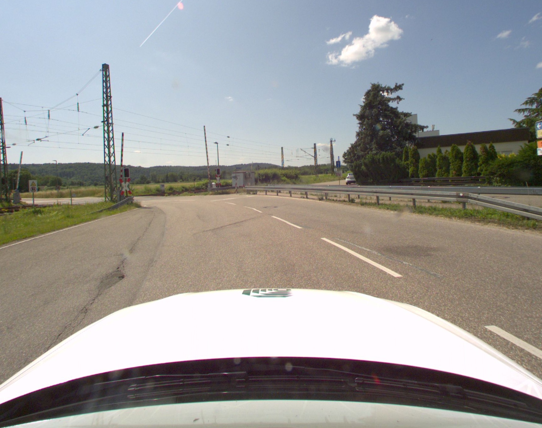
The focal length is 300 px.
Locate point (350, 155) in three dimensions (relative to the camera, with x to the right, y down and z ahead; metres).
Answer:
(7.82, -5.71, 29.34)

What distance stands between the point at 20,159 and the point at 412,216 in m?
38.1

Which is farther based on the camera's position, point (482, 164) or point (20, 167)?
point (20, 167)

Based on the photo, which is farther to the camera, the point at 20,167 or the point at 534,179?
the point at 20,167

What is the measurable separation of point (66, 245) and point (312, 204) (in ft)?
36.5

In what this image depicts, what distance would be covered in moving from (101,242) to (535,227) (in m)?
10.8

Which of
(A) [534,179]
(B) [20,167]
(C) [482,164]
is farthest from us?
(B) [20,167]

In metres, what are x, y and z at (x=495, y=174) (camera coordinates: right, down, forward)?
(13.99, -2.48, 18.94)

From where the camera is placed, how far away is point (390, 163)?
24.3 metres

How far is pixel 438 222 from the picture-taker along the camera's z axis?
9049 millimetres

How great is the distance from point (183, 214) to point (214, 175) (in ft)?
60.1

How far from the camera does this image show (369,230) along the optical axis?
8.49 m

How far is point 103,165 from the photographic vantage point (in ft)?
74.9

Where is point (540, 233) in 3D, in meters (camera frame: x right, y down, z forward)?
(6.27, 0.41, 7.27)

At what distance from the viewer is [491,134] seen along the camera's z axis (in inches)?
1036

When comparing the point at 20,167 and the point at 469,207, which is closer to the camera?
the point at 469,207

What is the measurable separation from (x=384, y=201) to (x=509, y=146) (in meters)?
19.1

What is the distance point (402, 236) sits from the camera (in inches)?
294

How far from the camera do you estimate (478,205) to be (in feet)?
34.0

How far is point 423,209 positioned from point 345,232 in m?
4.78

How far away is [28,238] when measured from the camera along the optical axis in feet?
30.1

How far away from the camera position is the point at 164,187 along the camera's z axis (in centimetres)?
4905

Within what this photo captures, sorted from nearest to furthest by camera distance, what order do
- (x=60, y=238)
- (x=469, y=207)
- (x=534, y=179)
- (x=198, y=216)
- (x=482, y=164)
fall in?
(x=60, y=238) → (x=469, y=207) → (x=198, y=216) → (x=534, y=179) → (x=482, y=164)
